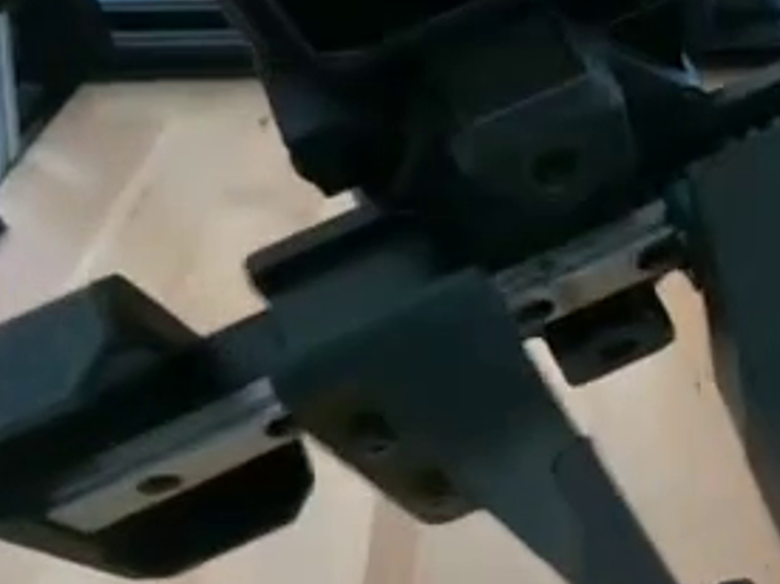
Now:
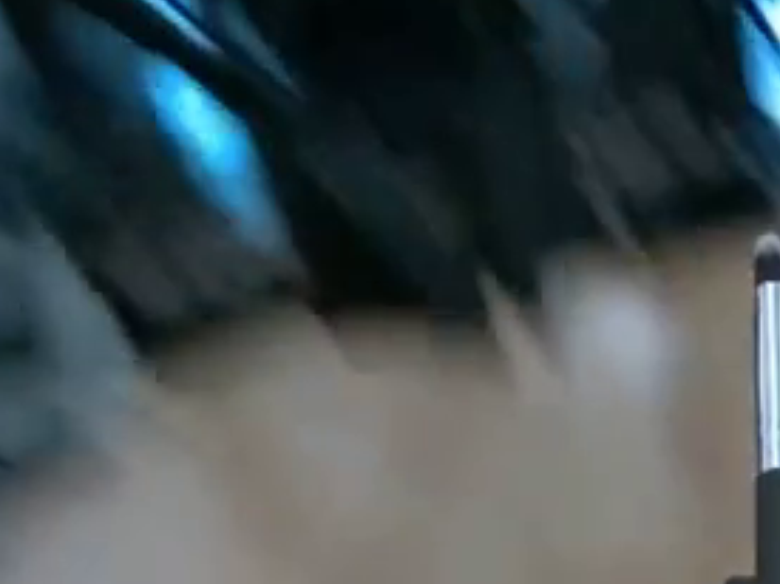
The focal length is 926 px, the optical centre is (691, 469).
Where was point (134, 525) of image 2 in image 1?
hidden
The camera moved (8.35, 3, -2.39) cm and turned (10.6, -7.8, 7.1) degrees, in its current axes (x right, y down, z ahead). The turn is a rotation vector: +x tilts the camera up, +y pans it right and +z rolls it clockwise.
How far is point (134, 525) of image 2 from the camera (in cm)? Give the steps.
In image 1: hidden, so can't triangulate
Depth: about 36.6 cm
